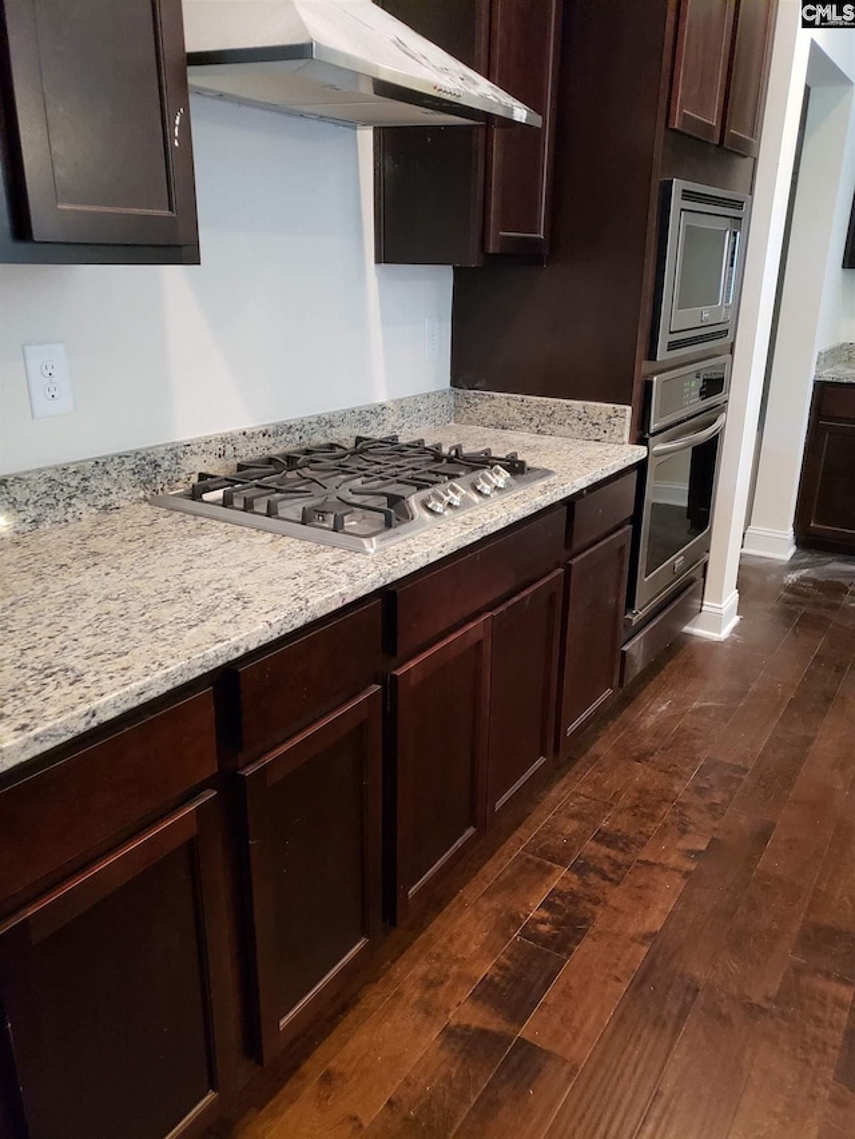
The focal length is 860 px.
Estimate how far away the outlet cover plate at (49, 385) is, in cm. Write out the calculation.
Edge pixels: (44, 344), (53, 416)
Physical span ≈ 13.2 cm
Span in the image = √((53 − 44)² + (416 − 344)²) = 73 px
Depth = focal length × physical span / span in the image = 860 × 13.2 / 73 = 155.5 cm
